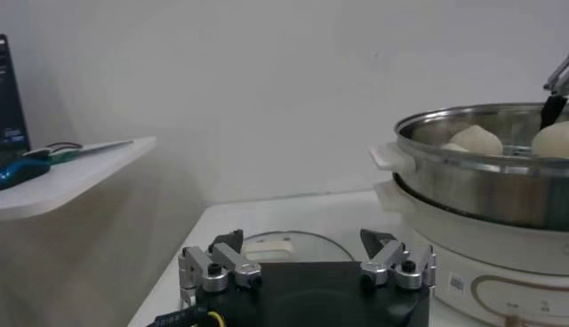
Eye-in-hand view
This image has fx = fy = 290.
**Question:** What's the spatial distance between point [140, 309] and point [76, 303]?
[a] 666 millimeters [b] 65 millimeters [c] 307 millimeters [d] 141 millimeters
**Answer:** [a]

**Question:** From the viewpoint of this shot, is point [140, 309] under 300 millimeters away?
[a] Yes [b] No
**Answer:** [b]

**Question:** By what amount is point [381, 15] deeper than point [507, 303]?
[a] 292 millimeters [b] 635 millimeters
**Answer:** [a]

